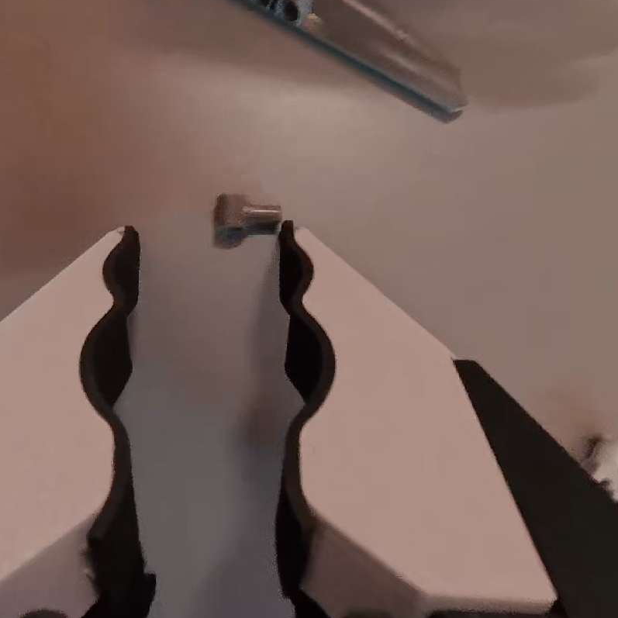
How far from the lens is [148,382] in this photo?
15.0cm

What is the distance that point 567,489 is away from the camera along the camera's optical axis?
0.263ft

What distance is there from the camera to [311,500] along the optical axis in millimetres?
74

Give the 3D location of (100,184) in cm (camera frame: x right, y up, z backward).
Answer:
(-5.4, 3.2, -15.1)

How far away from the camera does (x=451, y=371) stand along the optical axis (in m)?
0.096

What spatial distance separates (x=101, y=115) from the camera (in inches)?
6.00

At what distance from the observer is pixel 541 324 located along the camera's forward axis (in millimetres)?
165

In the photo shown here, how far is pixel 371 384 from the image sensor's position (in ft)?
0.301

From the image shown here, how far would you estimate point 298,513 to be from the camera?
7.4cm

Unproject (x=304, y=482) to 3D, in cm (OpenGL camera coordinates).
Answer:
(-0.1, -2.0, -7.6)

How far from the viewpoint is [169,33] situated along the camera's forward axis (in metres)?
0.156
